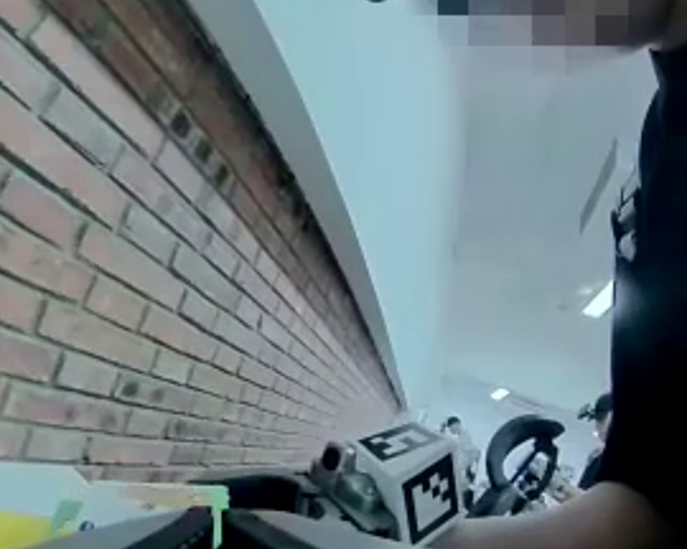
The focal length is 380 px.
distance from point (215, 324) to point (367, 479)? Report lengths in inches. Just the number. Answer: 21.8
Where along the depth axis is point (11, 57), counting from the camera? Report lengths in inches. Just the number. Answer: 11.0
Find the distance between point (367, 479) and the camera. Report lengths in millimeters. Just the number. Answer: 251
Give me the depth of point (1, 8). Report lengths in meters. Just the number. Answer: 0.256
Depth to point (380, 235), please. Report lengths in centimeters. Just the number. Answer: 122.5
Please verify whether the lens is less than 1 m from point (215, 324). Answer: Yes
